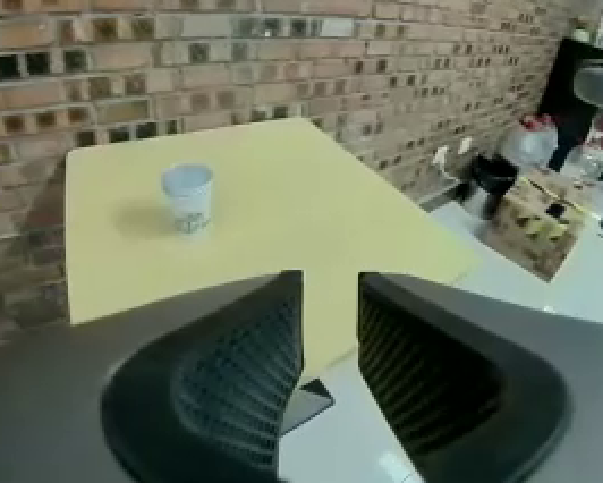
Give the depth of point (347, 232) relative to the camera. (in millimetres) around 599 millimetres
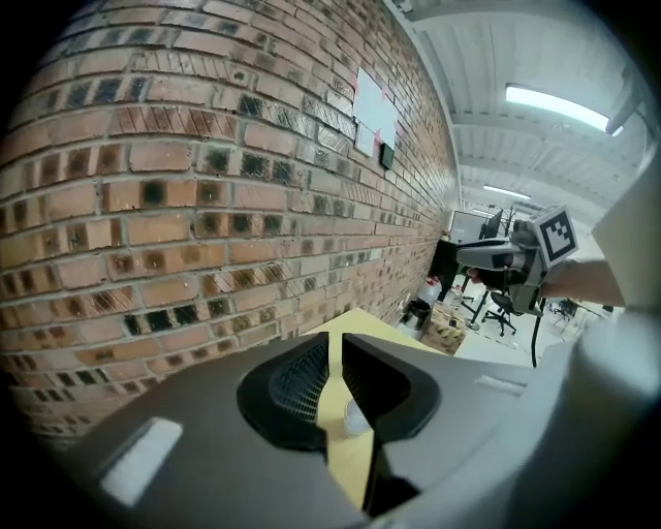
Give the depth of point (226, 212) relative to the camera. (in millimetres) around 258 millimetres
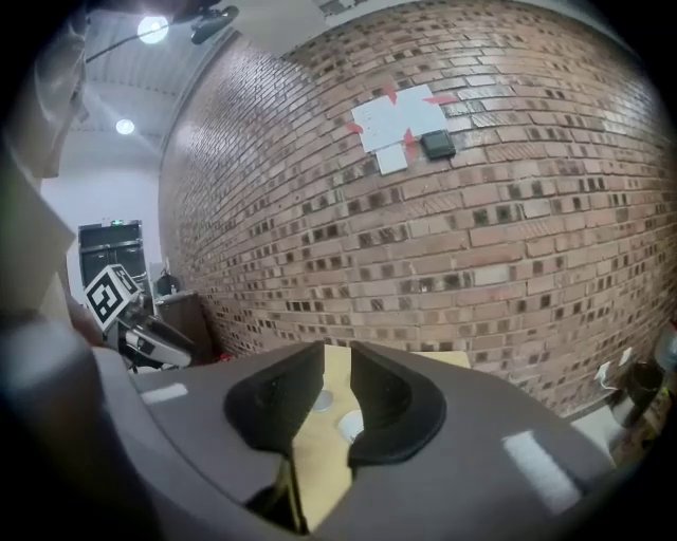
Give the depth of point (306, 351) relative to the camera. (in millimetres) around 92 millimetres
